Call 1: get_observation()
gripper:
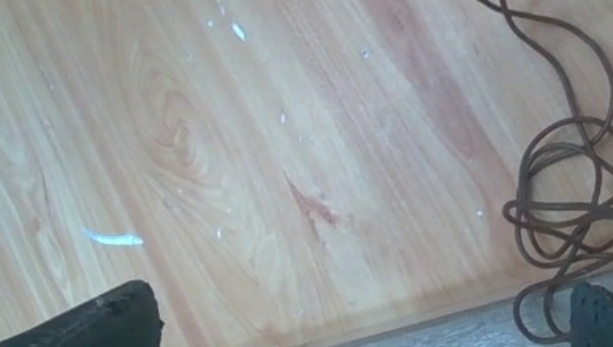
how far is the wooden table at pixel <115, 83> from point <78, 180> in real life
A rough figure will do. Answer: 47mm.
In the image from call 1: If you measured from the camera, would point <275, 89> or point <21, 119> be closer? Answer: Point <275, 89>.
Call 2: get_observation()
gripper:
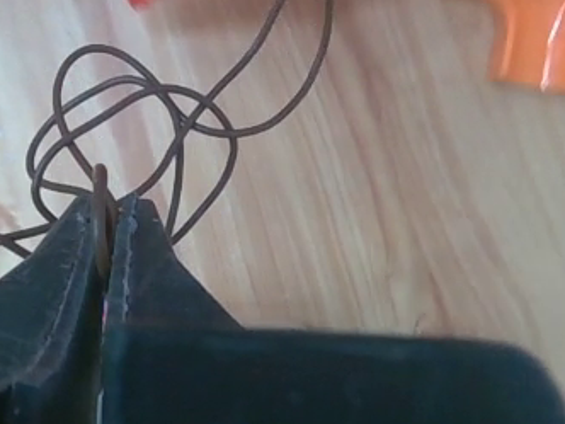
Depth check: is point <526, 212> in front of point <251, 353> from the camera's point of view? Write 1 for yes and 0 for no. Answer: 0
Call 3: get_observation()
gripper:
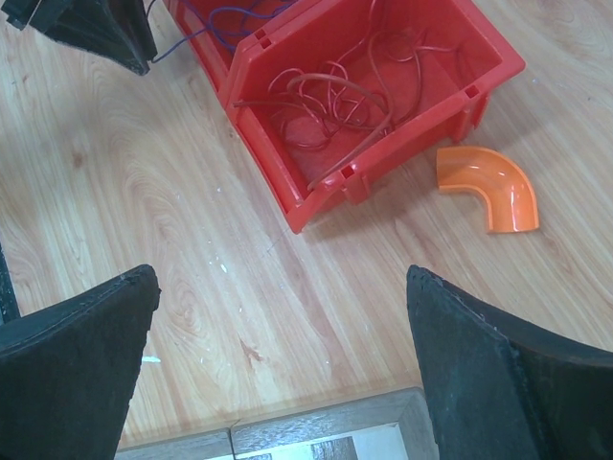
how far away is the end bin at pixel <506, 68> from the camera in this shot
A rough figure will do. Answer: 247mm.
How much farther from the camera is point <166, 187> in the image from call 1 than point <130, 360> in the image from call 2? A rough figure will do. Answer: 254mm.
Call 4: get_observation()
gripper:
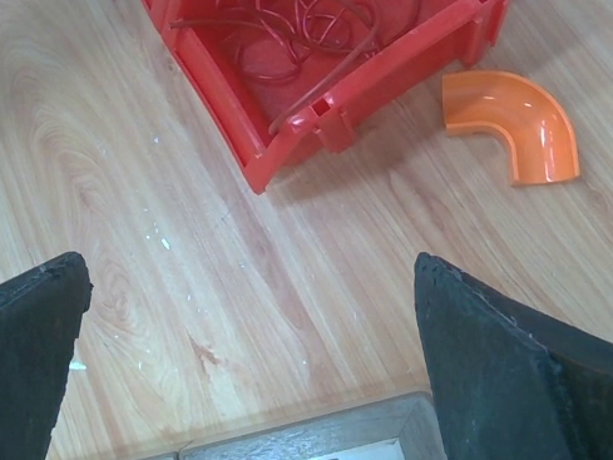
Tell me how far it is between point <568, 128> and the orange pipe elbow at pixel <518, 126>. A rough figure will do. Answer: 24mm.
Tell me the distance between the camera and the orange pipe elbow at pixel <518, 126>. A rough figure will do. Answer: 296mm.
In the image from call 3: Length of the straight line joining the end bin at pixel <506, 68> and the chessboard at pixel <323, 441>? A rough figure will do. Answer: 269mm.
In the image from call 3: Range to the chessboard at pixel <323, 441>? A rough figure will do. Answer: 286mm.
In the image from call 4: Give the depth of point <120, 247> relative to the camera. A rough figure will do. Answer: 351mm.
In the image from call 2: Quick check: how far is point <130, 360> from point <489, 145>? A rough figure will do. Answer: 288mm.
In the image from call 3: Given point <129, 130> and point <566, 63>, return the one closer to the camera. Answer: Point <566, 63>.
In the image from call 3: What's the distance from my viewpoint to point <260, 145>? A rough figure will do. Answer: 316mm.
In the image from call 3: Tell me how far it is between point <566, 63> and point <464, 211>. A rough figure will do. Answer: 137mm.
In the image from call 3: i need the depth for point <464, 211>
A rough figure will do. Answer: 315mm.
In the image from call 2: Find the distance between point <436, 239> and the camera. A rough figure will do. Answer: 309mm.
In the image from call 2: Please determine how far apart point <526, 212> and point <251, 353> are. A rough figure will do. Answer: 290mm.
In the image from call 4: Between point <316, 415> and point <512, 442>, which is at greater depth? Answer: Point <316, 415>.
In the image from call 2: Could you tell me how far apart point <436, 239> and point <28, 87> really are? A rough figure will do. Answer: 178mm.
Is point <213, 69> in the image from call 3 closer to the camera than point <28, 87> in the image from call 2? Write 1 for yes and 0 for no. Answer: 0
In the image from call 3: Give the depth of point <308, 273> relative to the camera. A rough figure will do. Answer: 334mm.
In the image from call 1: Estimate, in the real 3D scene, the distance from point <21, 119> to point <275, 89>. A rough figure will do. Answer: 134mm.
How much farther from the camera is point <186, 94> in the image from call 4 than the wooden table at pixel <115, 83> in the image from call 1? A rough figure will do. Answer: 54mm.
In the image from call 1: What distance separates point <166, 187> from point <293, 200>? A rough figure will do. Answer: 60mm.
